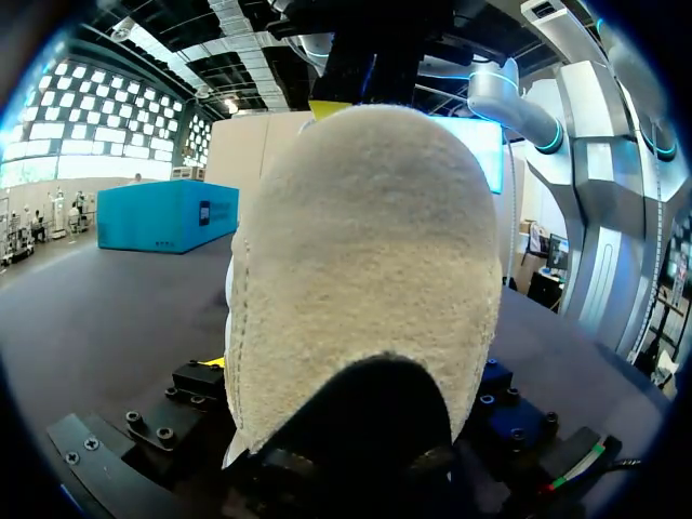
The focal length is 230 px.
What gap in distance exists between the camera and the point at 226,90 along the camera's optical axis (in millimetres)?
4106

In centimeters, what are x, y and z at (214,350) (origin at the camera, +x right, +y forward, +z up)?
(-9.3, 13.7, -6.2)

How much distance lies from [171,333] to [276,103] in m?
6.463

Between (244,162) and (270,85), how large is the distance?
3.576m

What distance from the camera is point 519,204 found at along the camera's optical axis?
2.300 m

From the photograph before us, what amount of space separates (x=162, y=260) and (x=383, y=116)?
417 mm

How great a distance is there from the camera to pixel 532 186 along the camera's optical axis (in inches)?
87.89

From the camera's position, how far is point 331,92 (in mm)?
86

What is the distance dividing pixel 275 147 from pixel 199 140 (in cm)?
488.2

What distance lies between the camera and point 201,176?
10.645 ft

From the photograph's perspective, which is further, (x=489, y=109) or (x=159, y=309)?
(x=489, y=109)

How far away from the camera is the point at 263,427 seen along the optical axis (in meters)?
0.042

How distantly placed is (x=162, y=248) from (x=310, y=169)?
0.457 meters

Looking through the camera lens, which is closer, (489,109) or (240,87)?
(489,109)

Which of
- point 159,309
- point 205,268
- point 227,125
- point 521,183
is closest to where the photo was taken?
point 159,309

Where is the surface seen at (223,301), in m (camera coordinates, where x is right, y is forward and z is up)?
(-0.126, 0.214, -0.038)

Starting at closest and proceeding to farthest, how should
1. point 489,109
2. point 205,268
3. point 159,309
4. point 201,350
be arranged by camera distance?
1. point 201,350
2. point 159,309
3. point 205,268
4. point 489,109

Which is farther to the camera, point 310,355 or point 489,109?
point 489,109

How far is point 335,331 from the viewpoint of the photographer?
0.045m

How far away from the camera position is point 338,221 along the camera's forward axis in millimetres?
46

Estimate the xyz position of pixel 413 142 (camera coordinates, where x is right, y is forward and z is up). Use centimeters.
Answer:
(1.5, 4.4, 2.7)

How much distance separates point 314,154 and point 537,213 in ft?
11.339

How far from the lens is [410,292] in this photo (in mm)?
47
